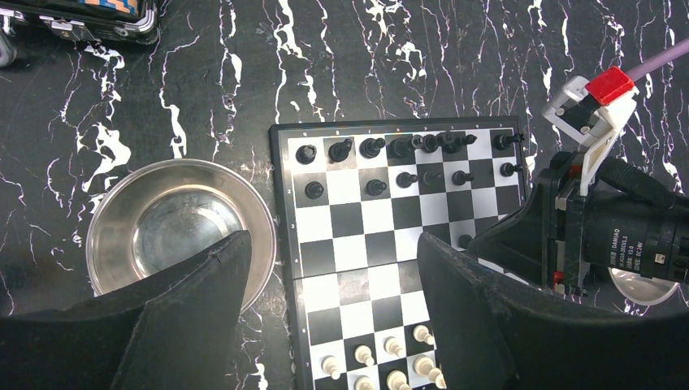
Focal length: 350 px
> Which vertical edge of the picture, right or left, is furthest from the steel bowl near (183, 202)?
right
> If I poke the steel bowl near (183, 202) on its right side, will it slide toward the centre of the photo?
no
